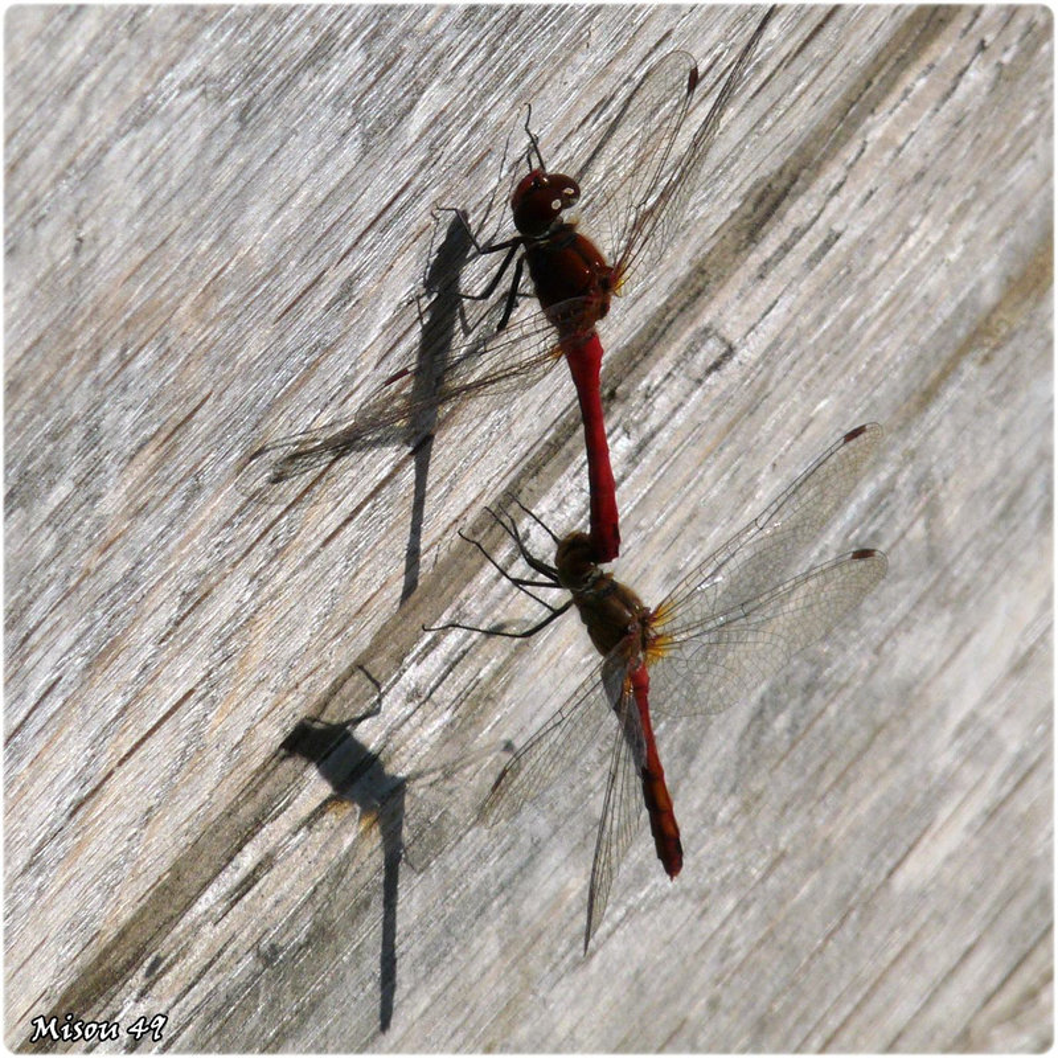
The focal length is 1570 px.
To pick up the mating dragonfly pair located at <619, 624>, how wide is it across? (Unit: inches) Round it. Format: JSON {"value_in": 2}
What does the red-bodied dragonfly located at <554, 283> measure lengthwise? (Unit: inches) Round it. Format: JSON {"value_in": 2}
